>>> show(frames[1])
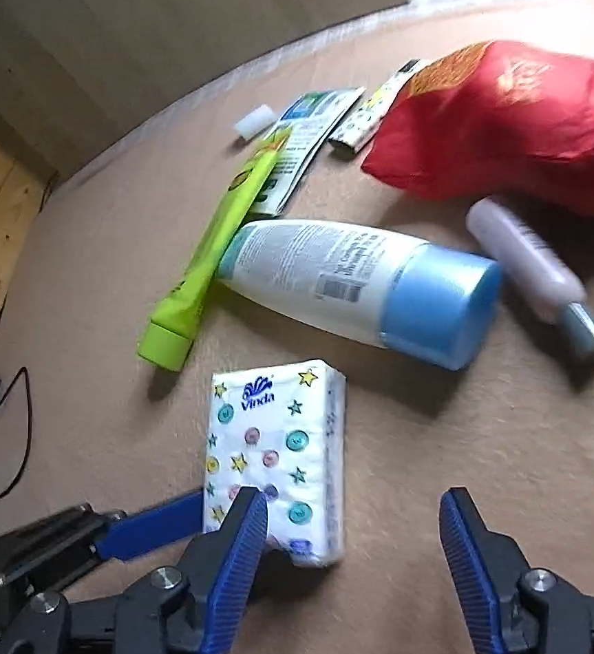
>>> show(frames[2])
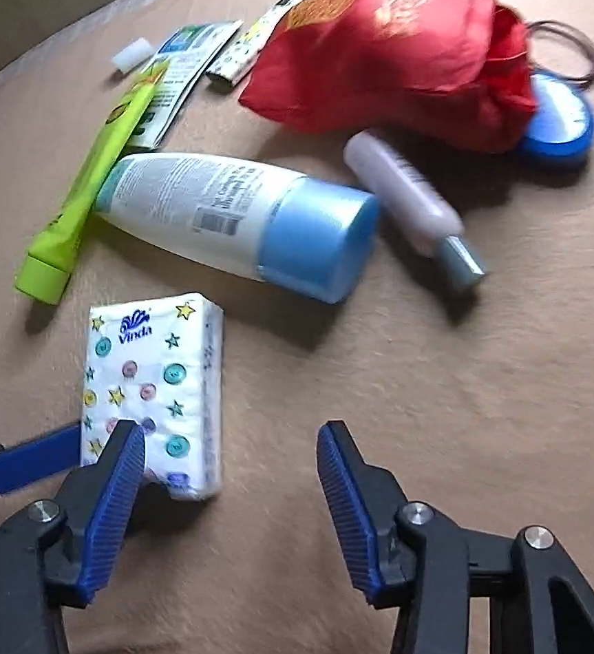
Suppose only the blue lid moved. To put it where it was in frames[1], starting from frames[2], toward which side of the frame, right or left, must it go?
right

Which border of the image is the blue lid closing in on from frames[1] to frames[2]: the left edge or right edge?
left edge

